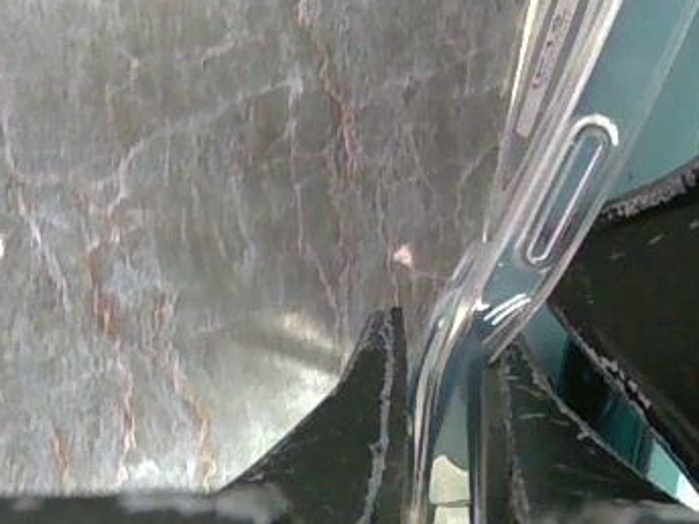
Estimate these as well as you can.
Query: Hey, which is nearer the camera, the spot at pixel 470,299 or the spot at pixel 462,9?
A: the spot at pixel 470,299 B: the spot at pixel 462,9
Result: A: the spot at pixel 470,299
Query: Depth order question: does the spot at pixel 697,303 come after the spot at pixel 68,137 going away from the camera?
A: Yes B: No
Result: B: No
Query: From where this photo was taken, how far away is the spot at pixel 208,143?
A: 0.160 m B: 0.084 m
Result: A: 0.160 m
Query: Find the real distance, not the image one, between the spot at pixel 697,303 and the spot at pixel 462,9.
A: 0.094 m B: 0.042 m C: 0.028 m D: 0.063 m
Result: A: 0.094 m
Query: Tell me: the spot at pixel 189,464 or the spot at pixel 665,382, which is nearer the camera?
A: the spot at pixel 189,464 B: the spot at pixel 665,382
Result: B: the spot at pixel 665,382
